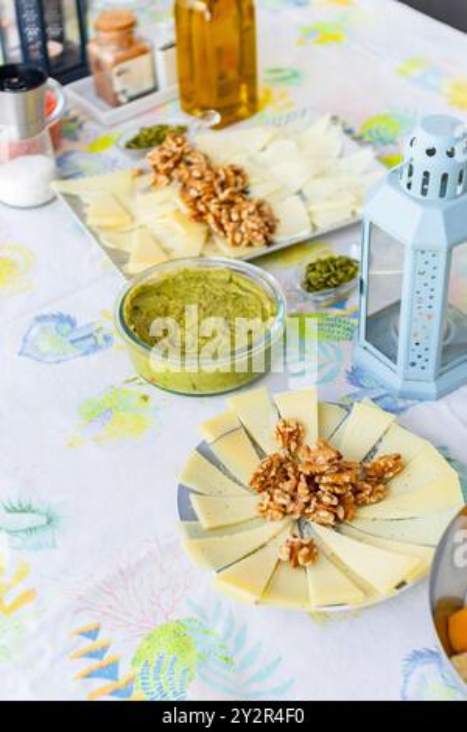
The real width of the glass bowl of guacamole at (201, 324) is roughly 0.5 ft.
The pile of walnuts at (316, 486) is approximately 0.4 ft in width.
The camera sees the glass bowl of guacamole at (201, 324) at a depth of 4.8 ft.
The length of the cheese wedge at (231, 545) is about 0.3 ft.
